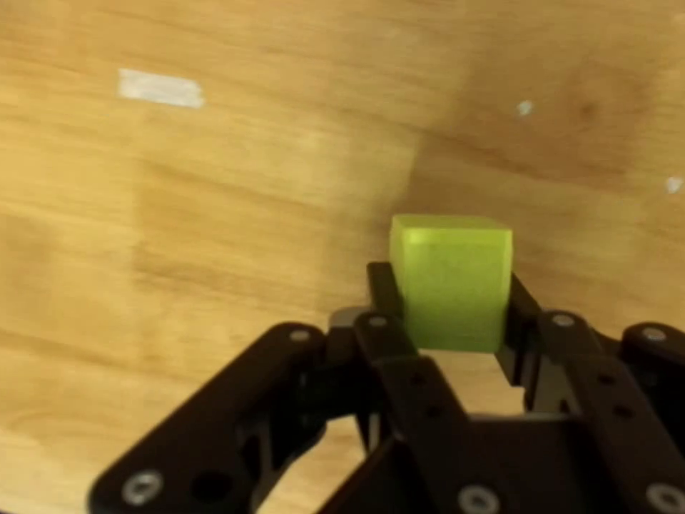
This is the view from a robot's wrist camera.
Kindly provide the distance between the yellow block @ column 453, row 285 and the surface at column 140, row 116. Answer in cm. Return JSON. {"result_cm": 23.5}
how far away is the surface at column 590, row 240 from the camera in this shot
Answer in cm. Return JSON. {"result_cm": 27.5}
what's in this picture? A black robotic gripper is holding a yellow-green block over a light wooden surface with a pale strip and a few small white spots on it.
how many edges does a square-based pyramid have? 8 edges
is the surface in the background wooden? Yes, it has a visible wood grain.
What is the depth value of the yellow block @ column 453, row 285? Answer in cm. Return JSON. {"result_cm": 14.2}
How far is the surface at column 527, row 200 beyond the surface at column 529, row 435 as seen from the camera? Answer in cm. Return JSON. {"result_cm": 18.4}
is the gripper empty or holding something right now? It's holding something between its fingers.
